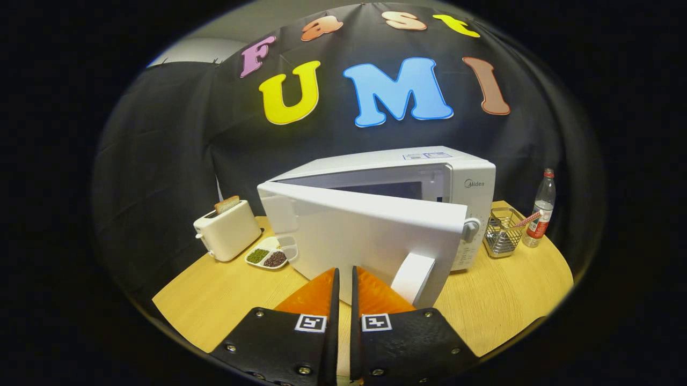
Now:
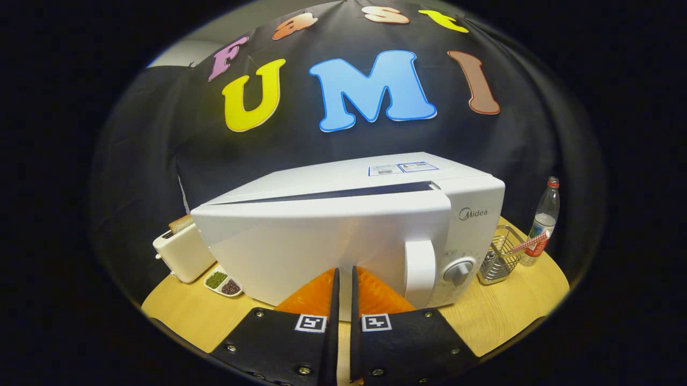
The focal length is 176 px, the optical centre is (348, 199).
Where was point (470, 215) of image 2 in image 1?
[472, 184]
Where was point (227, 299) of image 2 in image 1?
[269, 273]
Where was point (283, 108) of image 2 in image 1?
[321, 105]
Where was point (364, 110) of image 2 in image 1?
[393, 110]
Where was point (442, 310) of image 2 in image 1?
[458, 273]
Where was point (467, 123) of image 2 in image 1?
[480, 122]
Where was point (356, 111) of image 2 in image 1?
[386, 110]
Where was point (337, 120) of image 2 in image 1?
[370, 118]
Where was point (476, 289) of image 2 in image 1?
[485, 260]
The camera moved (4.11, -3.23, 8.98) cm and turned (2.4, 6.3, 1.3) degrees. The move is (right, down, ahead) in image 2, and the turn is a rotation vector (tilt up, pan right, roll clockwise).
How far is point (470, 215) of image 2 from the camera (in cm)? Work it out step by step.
Match in image 1: (472, 184)
Lens distortion: too large to triangulate
Depth by eye ~ 11.9 cm
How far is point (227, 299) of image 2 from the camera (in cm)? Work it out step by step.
Match in image 1: (269, 273)
Lens distortion: too large to triangulate
Depth by eye ~ 27.6 cm
